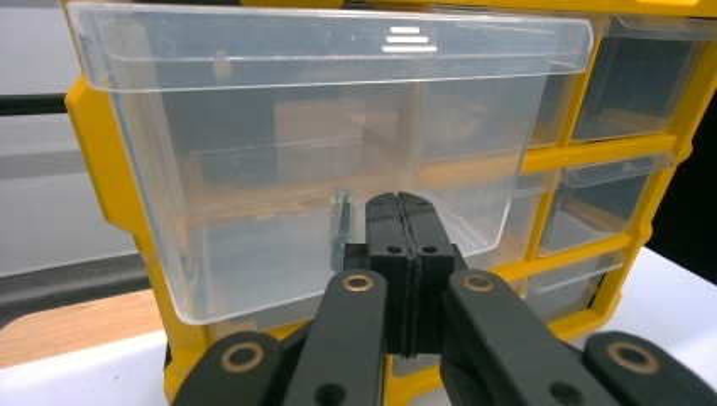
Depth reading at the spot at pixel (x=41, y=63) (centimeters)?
101.1 centimeters
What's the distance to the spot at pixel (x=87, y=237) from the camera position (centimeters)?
126.3 centimeters
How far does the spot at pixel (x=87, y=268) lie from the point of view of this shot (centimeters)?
130.3 centimeters
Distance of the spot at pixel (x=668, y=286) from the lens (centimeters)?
45.4 centimeters
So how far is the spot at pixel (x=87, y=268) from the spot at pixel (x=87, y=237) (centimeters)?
12.4 centimeters
